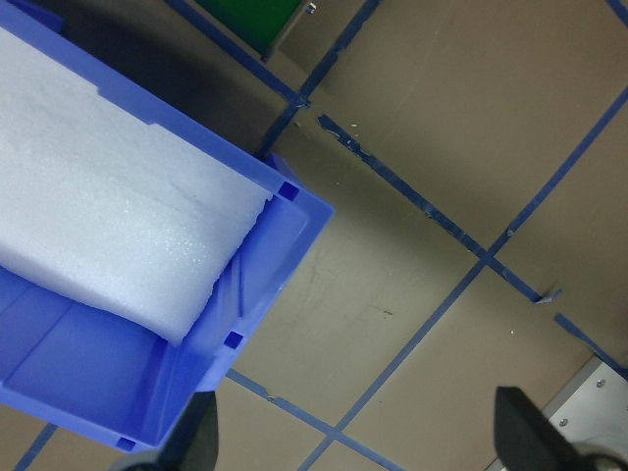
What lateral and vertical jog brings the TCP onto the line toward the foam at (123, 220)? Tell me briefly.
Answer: 16.2 cm left and 5.0 cm up, then it's aligned.
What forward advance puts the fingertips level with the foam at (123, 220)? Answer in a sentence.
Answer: It's 19.7 cm.
